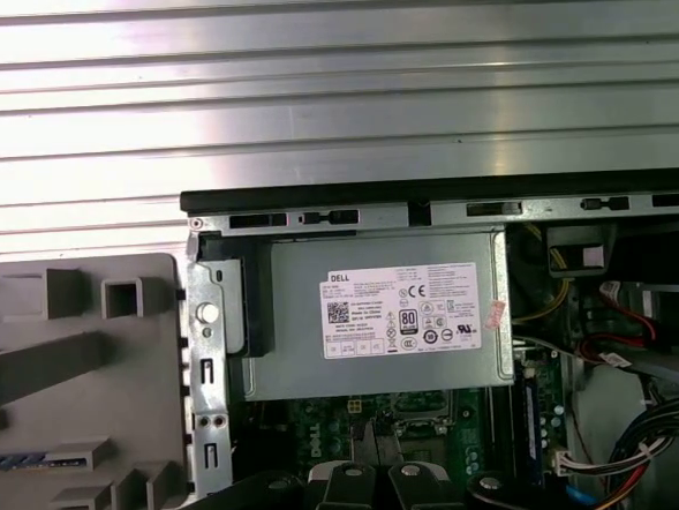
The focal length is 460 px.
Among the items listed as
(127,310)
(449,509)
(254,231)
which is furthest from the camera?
(127,310)

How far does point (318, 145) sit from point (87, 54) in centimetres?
21.3

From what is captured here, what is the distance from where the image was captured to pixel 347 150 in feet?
1.270

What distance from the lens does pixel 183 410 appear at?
375 millimetres

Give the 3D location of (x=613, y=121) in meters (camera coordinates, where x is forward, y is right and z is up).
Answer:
(0.389, 0.238, 0.116)

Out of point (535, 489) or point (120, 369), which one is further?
point (120, 369)

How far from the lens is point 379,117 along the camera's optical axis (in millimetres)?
389

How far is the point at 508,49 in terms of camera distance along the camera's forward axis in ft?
1.285

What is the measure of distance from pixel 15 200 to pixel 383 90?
324 mm

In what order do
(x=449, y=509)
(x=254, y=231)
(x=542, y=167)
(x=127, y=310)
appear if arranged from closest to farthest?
(x=449, y=509) < (x=254, y=231) < (x=127, y=310) < (x=542, y=167)

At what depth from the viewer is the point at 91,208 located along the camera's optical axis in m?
0.384

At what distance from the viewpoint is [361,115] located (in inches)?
15.30

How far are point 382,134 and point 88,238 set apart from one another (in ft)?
0.861

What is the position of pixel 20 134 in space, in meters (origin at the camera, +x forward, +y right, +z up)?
(0.386, -0.270, 0.102)

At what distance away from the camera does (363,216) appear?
215 millimetres

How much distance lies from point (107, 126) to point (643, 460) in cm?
48.3

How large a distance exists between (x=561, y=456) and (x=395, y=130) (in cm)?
28.8

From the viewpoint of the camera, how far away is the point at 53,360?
313 millimetres

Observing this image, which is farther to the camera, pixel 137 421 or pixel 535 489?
pixel 137 421

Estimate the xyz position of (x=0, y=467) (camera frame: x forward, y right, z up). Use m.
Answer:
(0.346, -0.258, -0.162)

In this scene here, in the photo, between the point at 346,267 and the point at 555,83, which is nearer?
the point at 346,267

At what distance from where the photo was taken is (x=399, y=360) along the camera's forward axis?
0.222 meters

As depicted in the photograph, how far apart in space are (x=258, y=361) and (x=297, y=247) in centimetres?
5.8
